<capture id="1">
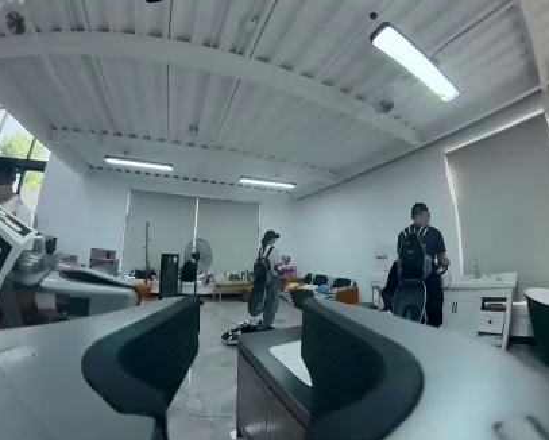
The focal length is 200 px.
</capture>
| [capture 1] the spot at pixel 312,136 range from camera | 2.9 metres. |
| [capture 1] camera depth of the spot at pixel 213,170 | 4.1 metres. |
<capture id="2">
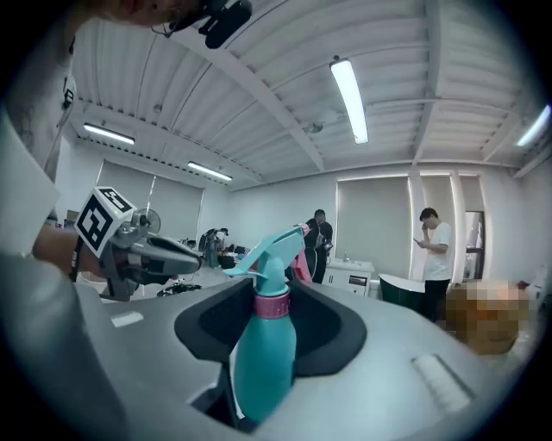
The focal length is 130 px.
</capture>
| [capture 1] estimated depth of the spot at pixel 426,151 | 2.7 metres. |
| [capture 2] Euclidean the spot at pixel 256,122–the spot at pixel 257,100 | 0.4 metres. |
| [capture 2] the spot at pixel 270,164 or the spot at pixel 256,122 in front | The spot at pixel 256,122. |
